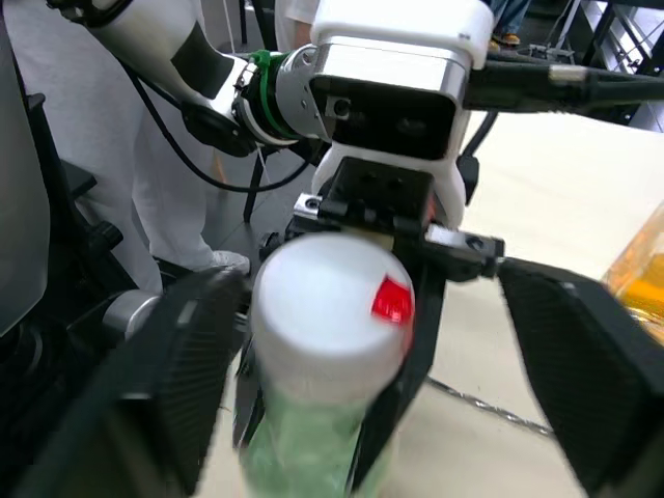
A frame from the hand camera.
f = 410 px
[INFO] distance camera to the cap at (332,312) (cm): 9.2
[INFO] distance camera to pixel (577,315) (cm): 7.0
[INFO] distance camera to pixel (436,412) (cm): 26.3
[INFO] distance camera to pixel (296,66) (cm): 26.9
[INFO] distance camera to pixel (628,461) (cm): 6.3
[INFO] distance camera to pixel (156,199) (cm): 91.4
